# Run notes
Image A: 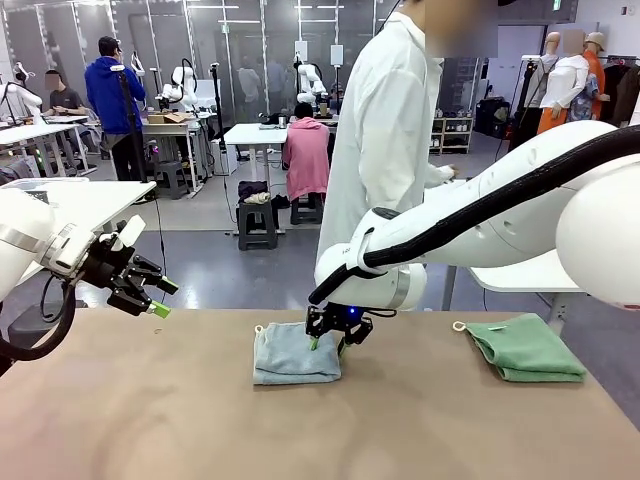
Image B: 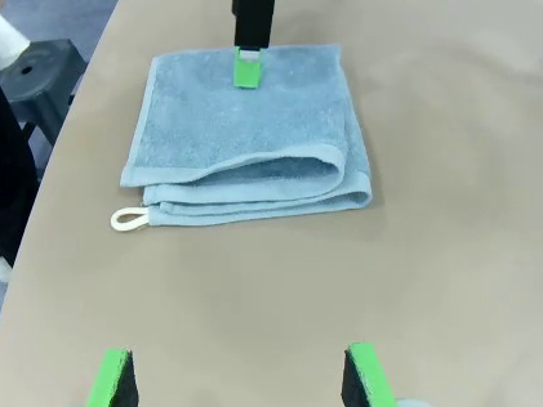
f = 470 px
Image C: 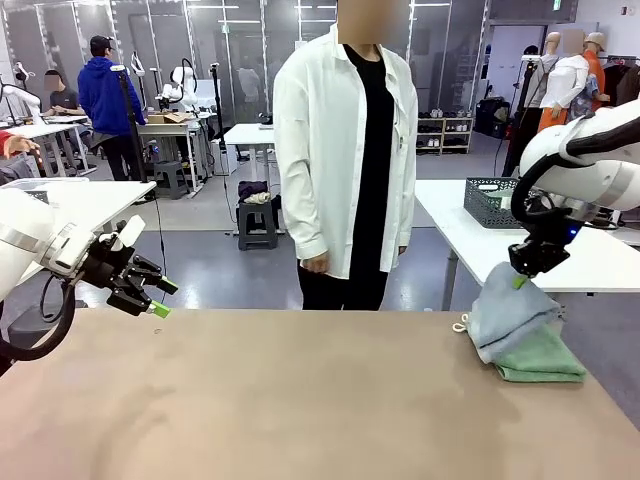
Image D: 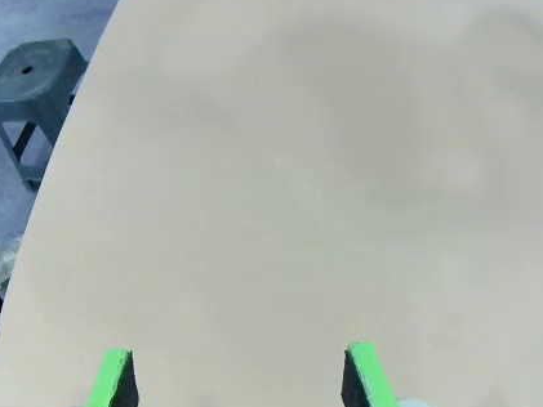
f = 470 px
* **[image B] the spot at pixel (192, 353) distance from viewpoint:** 0.298 metres
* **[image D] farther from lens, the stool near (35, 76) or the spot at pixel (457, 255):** The stool near (35, 76)
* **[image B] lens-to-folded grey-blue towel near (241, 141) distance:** 0.392 metres
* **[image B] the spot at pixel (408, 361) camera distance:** 0.289 metres
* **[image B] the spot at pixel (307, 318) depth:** 0.309 metres
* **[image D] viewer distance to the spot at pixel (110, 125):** 0.418 metres
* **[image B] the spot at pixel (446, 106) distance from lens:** 0.412 metres
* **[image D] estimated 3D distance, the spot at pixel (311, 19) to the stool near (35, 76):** 0.994 metres
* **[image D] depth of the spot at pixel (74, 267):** 0.338 metres
